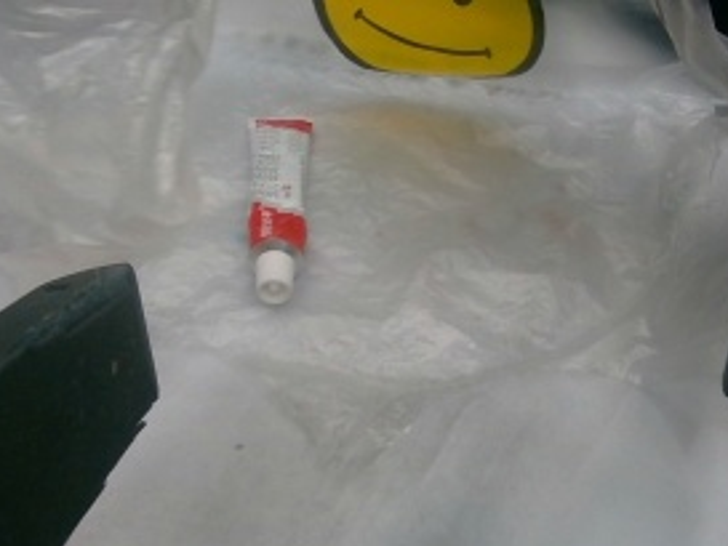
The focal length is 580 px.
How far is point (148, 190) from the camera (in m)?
0.249
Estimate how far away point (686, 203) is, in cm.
31.5
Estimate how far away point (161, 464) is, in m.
0.180
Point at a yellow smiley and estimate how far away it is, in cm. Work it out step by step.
Location: (428, 35)
Edges: (332, 38), (542, 38)
Apparent size = 542 − 332 = 210 px
True size ≈ 11.2 cm
Depth = focal length × true size ÷ apparent size = 580 × 11.2 ÷ 210 = 30.9 cm
